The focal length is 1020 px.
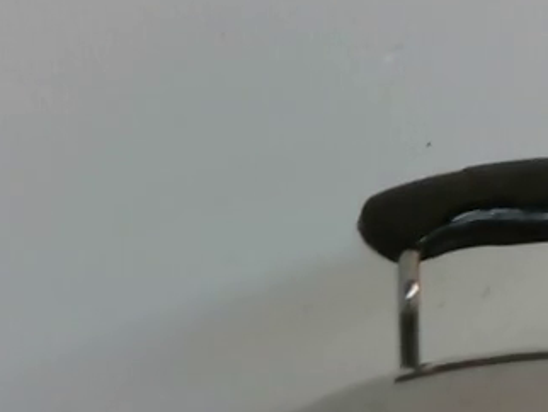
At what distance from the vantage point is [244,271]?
0.36 metres

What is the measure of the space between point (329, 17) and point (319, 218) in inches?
2.90

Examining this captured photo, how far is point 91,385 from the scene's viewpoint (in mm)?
362

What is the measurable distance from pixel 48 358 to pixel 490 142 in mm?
173

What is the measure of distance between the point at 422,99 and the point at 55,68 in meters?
0.12

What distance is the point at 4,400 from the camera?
35.0cm

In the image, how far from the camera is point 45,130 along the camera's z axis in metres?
0.30

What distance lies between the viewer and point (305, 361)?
15.66 inches

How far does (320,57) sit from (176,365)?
125mm

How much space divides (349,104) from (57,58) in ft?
0.34

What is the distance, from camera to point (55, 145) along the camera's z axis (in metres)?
0.31

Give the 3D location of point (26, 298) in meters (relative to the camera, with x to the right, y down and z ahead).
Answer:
(-0.081, 0.030, 0.334)

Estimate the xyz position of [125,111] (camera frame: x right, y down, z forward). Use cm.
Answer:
(-4.5, -2.9, 31.1)

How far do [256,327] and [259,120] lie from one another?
85mm

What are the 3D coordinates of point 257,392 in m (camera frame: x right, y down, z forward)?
(-0.006, 0.073, 0.396)

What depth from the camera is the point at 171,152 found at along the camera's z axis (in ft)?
1.08

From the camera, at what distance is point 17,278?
0.33m

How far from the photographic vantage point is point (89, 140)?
1.028 ft
